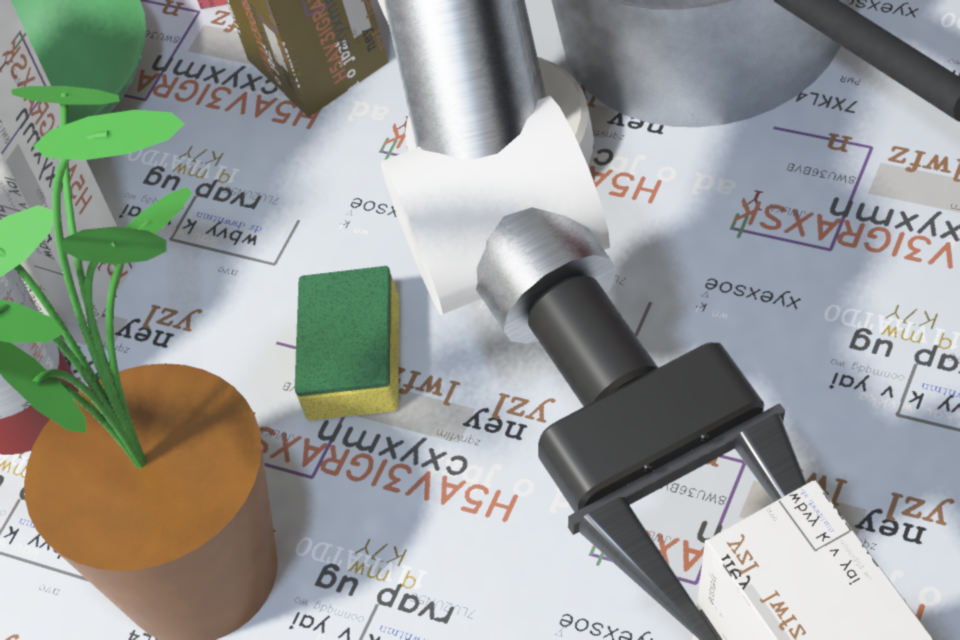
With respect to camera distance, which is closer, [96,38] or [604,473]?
[604,473]

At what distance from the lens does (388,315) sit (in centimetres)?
146.9

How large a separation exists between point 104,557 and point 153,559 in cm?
2.8

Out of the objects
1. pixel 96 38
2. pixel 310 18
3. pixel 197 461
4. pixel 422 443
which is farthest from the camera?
pixel 96 38

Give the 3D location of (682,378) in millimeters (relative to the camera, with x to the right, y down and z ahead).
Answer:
(104, 30, 1234)

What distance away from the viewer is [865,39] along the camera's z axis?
1408 millimetres

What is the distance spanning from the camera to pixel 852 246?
4.859 feet

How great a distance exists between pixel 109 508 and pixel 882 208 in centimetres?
51.9

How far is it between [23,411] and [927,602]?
55.4 centimetres

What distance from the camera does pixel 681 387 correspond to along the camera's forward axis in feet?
4.039

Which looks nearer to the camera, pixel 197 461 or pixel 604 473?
pixel 604 473

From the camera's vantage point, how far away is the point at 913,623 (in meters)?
1.102

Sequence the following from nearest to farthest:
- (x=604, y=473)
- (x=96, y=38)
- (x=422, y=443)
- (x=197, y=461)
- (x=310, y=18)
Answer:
(x=604, y=473) < (x=197, y=461) < (x=422, y=443) < (x=310, y=18) < (x=96, y=38)

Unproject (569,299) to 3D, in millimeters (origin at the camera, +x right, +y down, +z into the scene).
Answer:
(47, -11, 1256)

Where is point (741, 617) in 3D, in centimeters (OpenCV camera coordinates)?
(12.3, 14.0, 113.2)

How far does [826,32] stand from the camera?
1.436m

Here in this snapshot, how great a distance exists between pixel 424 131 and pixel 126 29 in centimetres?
44.2

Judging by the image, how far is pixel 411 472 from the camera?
143.8 centimetres

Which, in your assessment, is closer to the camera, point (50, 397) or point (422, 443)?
point (50, 397)

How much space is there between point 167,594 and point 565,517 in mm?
239

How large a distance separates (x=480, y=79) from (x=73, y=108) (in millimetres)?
479

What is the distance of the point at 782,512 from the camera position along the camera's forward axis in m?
1.132

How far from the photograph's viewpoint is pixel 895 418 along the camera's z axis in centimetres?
140.3
